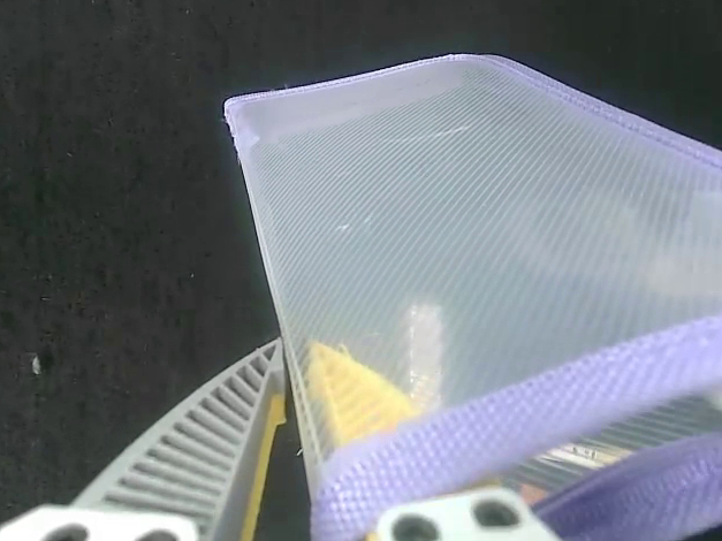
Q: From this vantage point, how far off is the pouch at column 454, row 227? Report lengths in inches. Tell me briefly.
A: About 9.9 inches.
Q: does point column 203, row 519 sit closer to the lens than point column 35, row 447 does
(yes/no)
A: yes
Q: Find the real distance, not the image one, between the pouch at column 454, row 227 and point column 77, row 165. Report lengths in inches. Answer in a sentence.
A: I get 8.8 inches.
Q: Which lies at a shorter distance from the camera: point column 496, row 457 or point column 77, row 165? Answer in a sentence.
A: Point column 496, row 457 is the nearer one.
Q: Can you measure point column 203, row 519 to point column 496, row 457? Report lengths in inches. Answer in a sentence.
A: It comes to 1.9 inches.
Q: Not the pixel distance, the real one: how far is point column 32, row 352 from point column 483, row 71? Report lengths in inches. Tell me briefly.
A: Somewhere around 12.9 inches.
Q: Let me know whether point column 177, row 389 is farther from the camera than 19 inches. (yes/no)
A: no
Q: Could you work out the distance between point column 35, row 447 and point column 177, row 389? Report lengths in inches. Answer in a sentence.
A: I'd say 3.6 inches.
